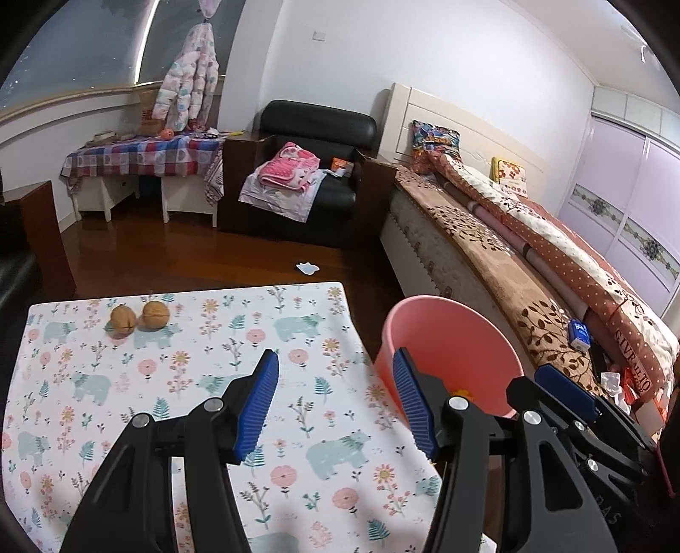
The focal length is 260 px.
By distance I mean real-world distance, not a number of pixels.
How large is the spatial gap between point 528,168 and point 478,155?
2.028 feet

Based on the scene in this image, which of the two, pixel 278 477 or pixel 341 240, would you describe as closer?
pixel 278 477

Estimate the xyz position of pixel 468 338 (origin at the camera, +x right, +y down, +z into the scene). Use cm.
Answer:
(21.9, 8.5, 39.6)

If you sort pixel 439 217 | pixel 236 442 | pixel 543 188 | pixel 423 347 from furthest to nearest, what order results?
pixel 543 188
pixel 439 217
pixel 423 347
pixel 236 442

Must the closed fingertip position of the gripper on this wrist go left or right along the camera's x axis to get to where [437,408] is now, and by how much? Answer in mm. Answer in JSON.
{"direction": "right", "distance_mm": 33}

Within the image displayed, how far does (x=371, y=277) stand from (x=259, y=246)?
616mm

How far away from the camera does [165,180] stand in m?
1.188

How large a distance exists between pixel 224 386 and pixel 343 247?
129.2 centimetres

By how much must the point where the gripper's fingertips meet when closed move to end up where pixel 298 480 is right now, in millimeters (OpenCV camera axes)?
(-34, 134, 54)

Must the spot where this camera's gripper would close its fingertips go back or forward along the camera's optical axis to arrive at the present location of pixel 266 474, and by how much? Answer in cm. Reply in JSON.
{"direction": "forward", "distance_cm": 5.1}

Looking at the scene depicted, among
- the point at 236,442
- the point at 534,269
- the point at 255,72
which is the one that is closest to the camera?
the point at 236,442

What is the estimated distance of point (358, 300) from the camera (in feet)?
3.891

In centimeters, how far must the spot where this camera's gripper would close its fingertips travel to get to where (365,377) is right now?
17.1

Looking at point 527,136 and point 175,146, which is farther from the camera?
point 527,136

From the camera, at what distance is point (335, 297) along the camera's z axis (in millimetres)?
381

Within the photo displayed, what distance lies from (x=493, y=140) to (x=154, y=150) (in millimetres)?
2389

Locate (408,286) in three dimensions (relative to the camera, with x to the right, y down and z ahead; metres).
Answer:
(0.297, -0.007, 1.074)

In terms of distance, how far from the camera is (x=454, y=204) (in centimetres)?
107.2

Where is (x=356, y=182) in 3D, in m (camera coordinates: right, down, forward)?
(0.102, -0.557, 1.310)

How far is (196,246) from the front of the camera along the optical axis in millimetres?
1255

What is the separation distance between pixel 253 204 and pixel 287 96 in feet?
3.278

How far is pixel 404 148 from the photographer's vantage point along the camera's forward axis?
5.465 feet

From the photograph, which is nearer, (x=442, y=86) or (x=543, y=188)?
(x=442, y=86)

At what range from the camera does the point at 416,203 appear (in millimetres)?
1057

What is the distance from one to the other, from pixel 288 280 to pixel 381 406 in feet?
3.255

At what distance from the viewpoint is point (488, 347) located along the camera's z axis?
1.219ft

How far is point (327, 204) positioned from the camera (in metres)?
1.300
